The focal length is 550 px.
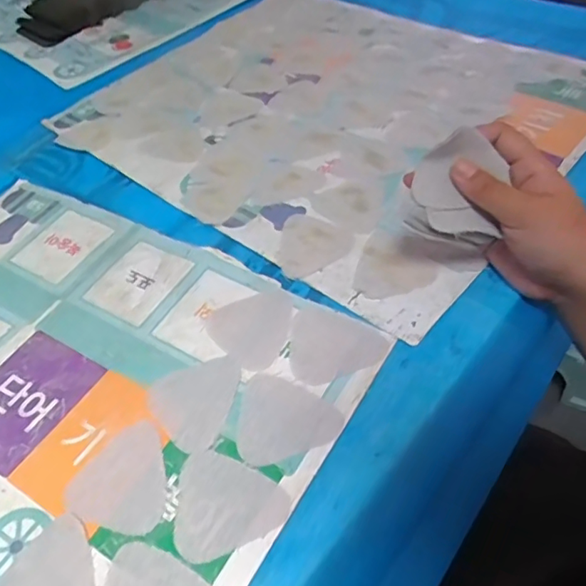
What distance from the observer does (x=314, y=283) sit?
40.7cm

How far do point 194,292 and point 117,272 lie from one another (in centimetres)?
6.9

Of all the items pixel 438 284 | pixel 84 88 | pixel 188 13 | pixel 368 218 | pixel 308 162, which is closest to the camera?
pixel 438 284

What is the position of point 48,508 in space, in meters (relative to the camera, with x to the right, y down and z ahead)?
(-0.139, 0.122, 0.314)

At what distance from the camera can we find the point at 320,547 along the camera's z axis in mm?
288

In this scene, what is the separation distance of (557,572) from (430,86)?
17.31 inches

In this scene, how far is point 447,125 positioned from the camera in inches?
20.52

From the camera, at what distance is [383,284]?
39.7cm

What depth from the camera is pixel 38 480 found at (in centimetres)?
32.7

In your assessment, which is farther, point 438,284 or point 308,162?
point 308,162

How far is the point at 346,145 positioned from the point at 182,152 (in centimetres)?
15.6

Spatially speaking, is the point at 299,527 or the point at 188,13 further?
the point at 188,13

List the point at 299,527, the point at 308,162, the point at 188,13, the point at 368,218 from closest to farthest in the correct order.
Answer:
1. the point at 299,527
2. the point at 368,218
3. the point at 308,162
4. the point at 188,13

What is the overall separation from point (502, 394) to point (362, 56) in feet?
1.326

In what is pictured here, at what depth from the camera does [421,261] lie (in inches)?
16.01

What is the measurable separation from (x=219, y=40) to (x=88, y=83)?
0.521 ft

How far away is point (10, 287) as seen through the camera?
0.432 meters

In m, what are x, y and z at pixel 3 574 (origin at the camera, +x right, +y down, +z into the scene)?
(-0.153, 0.149, 0.293)

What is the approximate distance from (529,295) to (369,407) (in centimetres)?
13.7

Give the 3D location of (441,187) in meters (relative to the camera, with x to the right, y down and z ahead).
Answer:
(0.096, -0.068, 0.359)

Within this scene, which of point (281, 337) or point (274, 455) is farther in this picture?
point (281, 337)

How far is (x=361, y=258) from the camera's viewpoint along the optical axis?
1.368 feet

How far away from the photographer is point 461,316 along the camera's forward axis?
373mm
